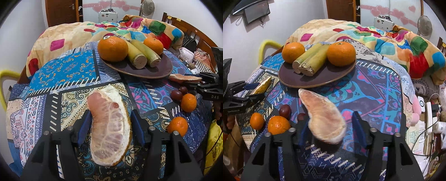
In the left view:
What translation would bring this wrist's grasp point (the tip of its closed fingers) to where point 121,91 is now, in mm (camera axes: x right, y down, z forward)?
(17, -32, 18)

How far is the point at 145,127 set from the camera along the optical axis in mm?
77

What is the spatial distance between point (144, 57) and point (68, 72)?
0.172 meters

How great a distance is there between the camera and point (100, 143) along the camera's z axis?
8.5 centimetres

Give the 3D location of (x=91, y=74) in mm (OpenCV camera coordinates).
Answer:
(-43, -33, 176)

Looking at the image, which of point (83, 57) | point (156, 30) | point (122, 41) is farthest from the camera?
point (156, 30)

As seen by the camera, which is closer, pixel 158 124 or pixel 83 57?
pixel 158 124

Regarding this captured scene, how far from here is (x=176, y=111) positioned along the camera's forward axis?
0.398 ft

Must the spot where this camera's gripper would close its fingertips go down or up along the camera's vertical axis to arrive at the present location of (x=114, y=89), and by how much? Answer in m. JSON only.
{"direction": "up", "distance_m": 0.036}

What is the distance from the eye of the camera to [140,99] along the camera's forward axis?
13.9cm

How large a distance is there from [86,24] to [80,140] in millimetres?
848

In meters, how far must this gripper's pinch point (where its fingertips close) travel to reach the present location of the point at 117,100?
0.026

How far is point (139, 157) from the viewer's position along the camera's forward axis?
81 millimetres

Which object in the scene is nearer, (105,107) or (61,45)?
(105,107)

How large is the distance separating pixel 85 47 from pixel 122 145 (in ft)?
1.271

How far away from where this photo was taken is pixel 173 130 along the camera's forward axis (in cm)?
8.5

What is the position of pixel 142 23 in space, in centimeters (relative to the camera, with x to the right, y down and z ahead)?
(28.6, -62.5, 58.9)

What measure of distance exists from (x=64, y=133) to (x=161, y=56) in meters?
0.282

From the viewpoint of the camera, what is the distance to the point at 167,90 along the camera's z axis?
15.2cm

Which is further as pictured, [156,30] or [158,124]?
[156,30]

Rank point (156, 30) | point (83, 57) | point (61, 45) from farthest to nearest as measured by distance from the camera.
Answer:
1. point (156, 30)
2. point (61, 45)
3. point (83, 57)

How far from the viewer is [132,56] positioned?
0.170 m

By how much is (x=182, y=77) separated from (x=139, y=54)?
4.41 inches

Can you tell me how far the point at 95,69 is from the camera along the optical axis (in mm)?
186

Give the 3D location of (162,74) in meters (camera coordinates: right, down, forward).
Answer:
(0.106, -0.032, 0.155)

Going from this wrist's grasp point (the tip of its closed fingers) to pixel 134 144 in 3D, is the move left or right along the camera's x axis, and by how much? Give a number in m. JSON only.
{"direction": "right", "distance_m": 0.030}

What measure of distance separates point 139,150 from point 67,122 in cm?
11.1
